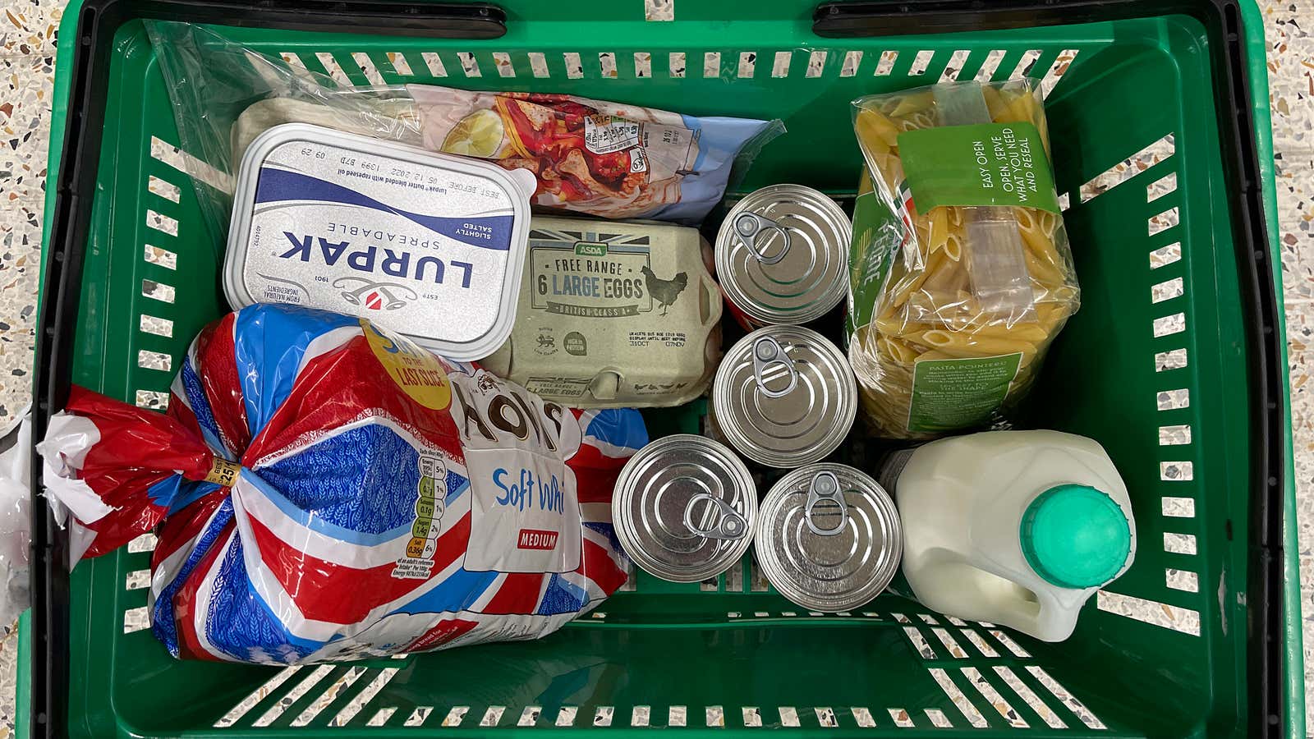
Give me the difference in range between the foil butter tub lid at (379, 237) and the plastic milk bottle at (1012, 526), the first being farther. about 93 mm
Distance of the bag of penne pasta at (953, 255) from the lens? about 450 mm
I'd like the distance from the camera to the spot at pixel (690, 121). about 541 mm
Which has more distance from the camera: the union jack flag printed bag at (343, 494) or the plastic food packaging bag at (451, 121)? the plastic food packaging bag
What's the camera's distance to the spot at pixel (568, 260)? about 563 mm
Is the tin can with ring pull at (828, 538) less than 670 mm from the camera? yes
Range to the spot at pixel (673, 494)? about 525 mm
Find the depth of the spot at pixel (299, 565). about 380 mm
